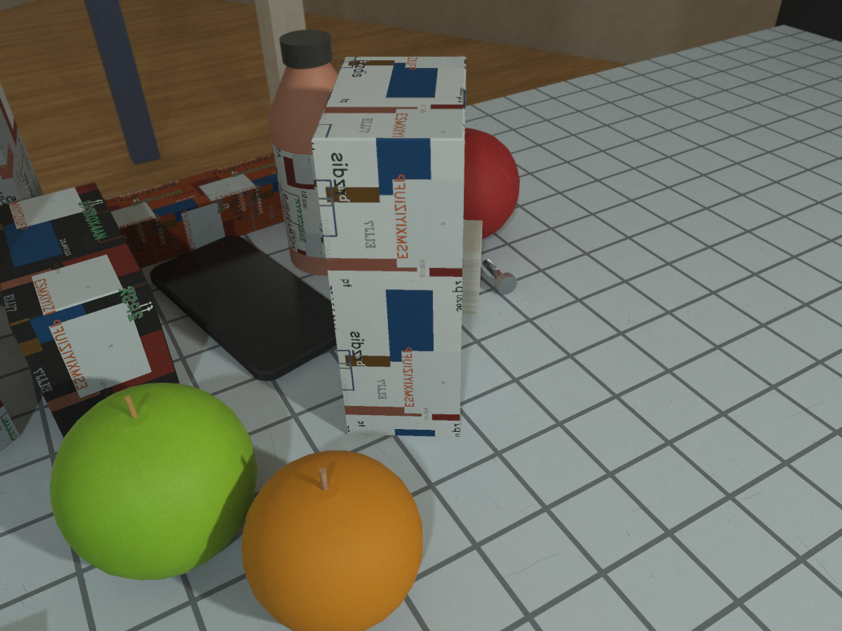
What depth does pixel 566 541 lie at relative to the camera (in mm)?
329

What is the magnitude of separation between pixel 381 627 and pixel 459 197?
0.179m

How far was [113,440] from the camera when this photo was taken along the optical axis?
281 mm

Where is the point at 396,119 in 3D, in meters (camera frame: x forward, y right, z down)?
(0.291, -0.010, -0.079)

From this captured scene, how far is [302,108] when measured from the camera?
1.411ft

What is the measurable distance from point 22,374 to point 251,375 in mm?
136

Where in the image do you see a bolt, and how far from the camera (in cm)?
[502, 280], 46.7 cm

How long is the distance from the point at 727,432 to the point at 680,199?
0.249 meters

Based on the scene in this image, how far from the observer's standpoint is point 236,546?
0.330 meters

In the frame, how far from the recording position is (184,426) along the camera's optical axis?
29.0 centimetres

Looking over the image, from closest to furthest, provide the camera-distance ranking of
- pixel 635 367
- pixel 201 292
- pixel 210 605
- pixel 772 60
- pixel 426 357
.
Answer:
pixel 210 605, pixel 426 357, pixel 635 367, pixel 201 292, pixel 772 60

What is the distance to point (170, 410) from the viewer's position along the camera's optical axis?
11.57 inches

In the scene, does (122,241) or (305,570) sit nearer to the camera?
(305,570)

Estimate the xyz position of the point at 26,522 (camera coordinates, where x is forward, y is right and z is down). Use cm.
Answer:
(34.3, -18.7, 9.8)

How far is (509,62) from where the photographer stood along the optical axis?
3.008 m

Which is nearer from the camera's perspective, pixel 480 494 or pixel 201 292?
pixel 480 494

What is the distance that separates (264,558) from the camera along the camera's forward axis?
26.4 cm

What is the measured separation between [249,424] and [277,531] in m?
0.133
